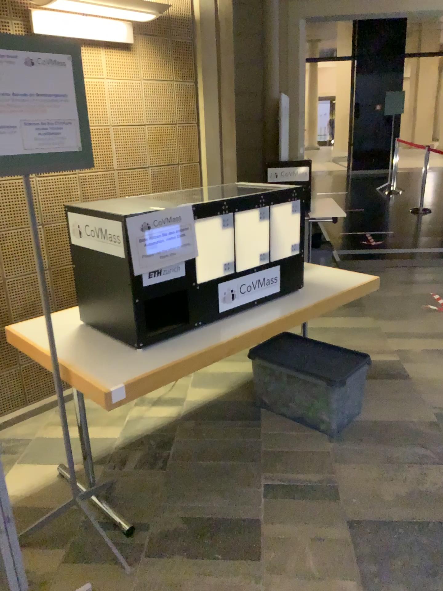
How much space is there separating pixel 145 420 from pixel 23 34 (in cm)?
193

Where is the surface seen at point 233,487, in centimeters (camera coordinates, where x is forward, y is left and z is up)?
(220, -6, -88)

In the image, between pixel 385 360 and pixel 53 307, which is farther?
pixel 385 360

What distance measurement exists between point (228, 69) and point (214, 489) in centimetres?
277

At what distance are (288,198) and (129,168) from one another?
3.90ft

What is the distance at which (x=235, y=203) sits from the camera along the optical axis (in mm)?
2057

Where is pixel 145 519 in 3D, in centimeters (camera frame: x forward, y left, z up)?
(203, 31, -95)

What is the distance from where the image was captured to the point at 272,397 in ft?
9.07

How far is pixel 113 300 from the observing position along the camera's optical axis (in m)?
1.91

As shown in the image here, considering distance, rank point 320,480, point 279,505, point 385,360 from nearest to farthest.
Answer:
point 279,505 → point 320,480 → point 385,360

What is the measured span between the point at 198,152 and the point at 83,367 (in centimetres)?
209

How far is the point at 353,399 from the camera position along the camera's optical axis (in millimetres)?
2635

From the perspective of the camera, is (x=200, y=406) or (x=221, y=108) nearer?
(x=200, y=406)

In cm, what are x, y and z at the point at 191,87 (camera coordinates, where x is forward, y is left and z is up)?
(330, 19, 135)

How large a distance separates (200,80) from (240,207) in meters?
1.62

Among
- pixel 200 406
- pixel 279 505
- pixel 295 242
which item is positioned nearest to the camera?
pixel 279 505

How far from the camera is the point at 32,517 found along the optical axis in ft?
6.68

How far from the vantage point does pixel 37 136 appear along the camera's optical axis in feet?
5.13

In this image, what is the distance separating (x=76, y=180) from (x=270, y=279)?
4.25 feet

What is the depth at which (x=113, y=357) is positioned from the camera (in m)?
1.82

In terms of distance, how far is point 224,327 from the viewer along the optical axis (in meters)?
2.05

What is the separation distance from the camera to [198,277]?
2016 millimetres

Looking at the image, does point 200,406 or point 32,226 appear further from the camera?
point 200,406
